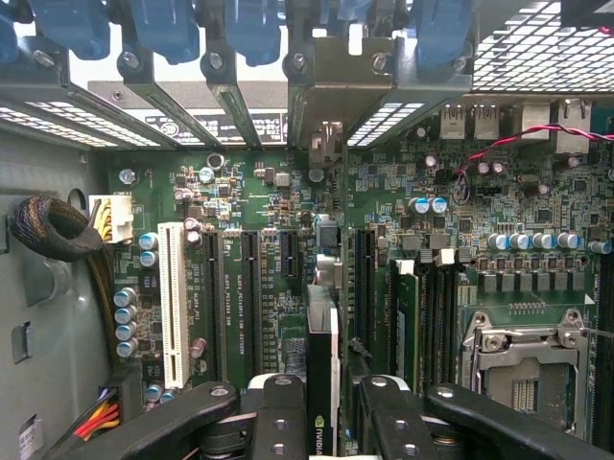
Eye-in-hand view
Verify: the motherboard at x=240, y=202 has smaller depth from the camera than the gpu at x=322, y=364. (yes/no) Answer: no
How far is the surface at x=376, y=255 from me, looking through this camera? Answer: 8.2 in
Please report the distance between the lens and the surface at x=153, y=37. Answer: 3.2 in
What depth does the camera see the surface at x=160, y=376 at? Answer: 8.1 in
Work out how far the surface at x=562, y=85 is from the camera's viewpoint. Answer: 6.3 in
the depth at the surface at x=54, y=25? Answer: 3.1 in
